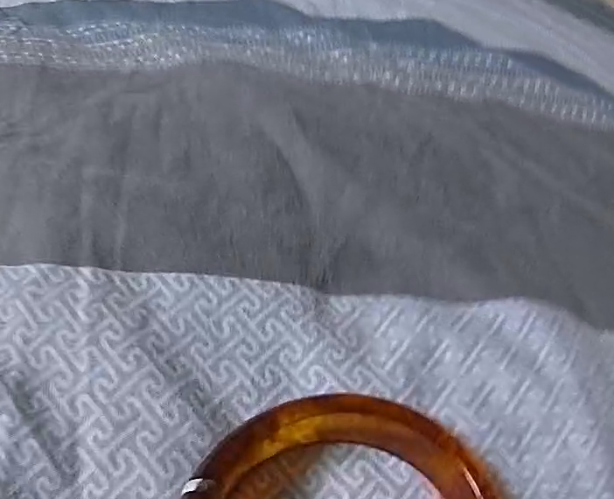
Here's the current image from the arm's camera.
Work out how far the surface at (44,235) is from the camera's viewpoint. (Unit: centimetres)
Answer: 15.1 centimetres
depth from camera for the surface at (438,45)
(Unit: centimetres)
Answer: 33.9 centimetres
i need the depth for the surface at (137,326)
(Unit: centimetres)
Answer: 13.3 centimetres
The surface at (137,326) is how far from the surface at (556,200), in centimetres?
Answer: 18.8 centimetres
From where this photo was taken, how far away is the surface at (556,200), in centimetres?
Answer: 22.6 centimetres
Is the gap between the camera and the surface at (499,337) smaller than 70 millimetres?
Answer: no
